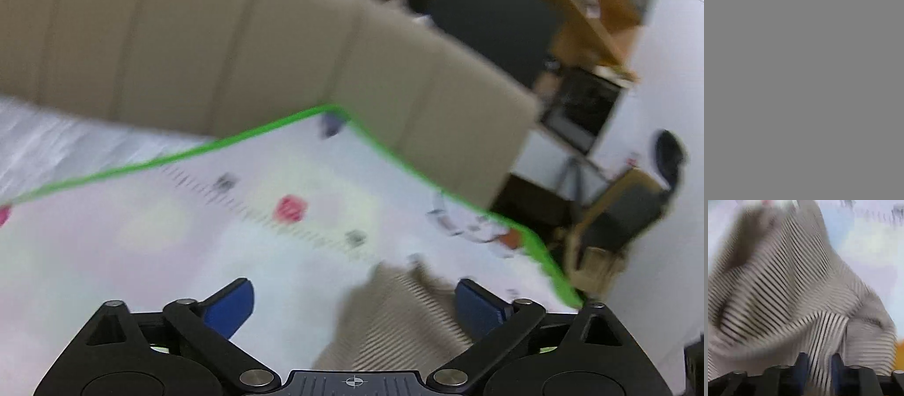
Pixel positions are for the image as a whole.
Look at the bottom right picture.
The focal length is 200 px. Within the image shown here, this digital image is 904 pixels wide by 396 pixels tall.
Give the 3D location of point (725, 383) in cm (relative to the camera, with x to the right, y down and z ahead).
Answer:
(-3.6, 3.7, 7.8)

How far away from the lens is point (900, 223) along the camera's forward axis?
0.942 feet

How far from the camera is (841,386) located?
0.09 meters

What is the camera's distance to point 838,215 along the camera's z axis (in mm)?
327

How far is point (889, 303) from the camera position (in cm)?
21.6

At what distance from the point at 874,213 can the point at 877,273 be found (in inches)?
5.40

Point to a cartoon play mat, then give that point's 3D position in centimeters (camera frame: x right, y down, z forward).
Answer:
(883,248), at (10.8, -7.1, 26.4)

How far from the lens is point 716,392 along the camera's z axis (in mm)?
72

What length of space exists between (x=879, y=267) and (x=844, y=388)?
0.644 ft

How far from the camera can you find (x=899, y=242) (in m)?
0.26

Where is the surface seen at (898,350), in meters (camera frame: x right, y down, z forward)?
(0.092, 0.051, 0.181)

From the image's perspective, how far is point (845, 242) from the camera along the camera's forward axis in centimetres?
28.7

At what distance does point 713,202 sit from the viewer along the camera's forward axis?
0.49 metres

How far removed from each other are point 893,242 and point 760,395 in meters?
0.27

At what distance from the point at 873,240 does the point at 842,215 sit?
83 millimetres
